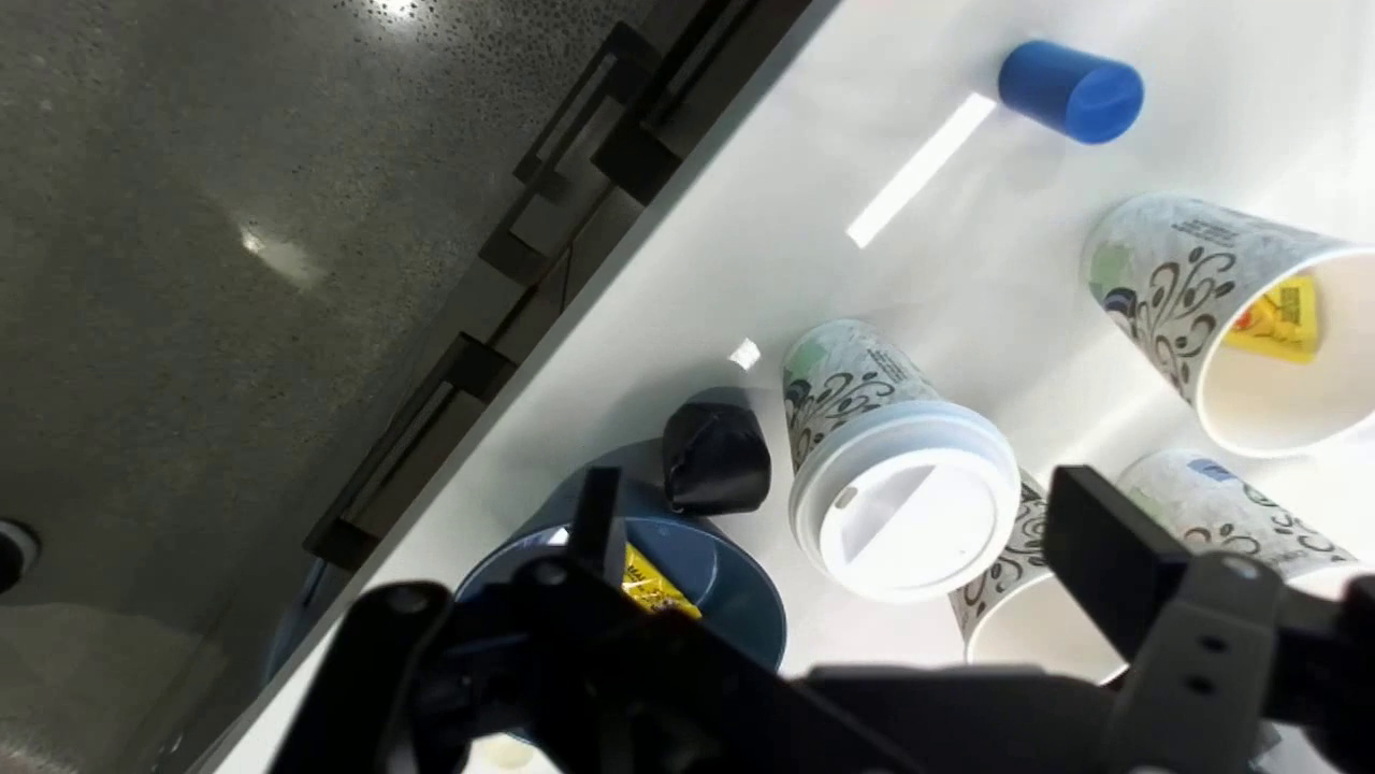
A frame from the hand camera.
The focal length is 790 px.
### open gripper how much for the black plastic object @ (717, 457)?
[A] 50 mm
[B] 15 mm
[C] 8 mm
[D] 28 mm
A

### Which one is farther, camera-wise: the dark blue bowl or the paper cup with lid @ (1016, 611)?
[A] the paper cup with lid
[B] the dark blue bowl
B

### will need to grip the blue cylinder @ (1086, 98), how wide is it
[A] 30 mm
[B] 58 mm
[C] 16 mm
A

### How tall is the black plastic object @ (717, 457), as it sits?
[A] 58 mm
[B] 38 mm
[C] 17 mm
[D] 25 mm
A

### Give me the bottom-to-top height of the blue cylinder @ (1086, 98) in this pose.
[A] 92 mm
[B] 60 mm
B

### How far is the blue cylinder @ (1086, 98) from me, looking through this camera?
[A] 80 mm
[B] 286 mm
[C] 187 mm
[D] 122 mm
B

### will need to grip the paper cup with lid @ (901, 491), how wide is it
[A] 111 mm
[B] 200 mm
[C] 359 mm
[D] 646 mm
A

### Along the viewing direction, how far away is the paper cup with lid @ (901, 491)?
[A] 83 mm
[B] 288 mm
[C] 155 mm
B

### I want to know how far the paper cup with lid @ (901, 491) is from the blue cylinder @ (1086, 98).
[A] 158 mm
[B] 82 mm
A

